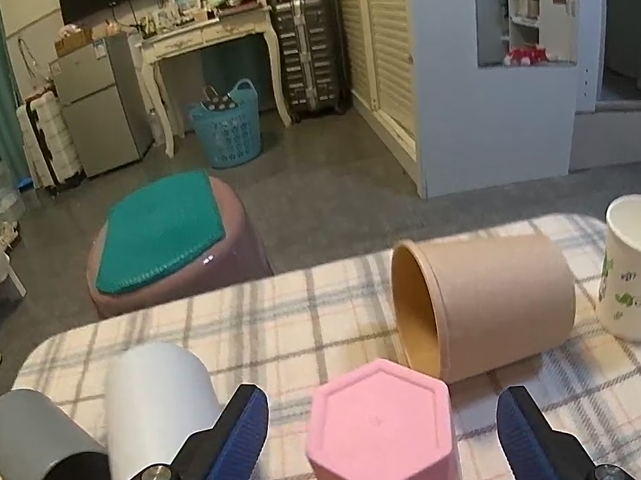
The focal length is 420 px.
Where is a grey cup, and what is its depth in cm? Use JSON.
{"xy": [38, 449], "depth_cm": 15.3}
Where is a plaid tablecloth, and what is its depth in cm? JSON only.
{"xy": [636, 432], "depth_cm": 20.5}
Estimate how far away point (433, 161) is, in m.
1.35
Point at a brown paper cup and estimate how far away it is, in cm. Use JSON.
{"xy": [482, 313], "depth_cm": 20.5}
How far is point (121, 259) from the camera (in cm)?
48.4
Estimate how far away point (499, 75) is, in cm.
119.2
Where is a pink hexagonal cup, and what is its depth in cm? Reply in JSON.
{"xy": [385, 459], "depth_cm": 12.2}
